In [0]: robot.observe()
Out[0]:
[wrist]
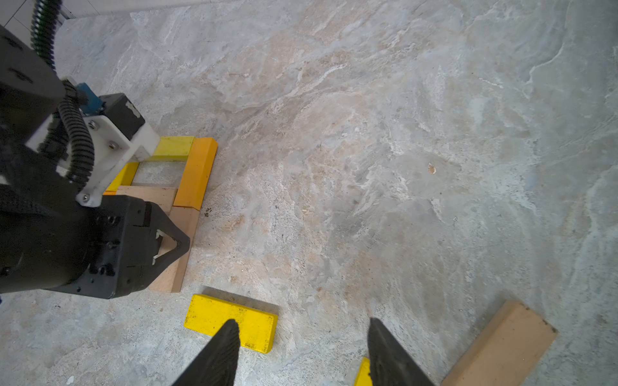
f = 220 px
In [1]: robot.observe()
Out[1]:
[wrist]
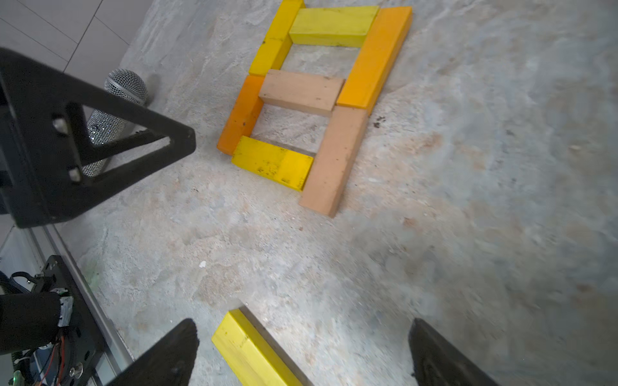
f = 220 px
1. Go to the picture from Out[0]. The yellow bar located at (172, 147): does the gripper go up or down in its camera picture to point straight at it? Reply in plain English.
Camera frame says up.
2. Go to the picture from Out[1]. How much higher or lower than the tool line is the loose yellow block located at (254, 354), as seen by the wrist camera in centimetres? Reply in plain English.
Go 9.2 centimeters down.
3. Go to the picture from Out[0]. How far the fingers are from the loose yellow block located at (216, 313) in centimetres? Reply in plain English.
approx 15.6 centimeters
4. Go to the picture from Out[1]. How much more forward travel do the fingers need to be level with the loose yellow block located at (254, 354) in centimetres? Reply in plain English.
Something like 4.4 centimeters.
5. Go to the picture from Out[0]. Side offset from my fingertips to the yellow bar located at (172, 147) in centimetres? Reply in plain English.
For the yellow bar located at (172, 147): 17.8 centimeters to the left.
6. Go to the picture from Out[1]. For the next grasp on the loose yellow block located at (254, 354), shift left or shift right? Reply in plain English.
The answer is left.
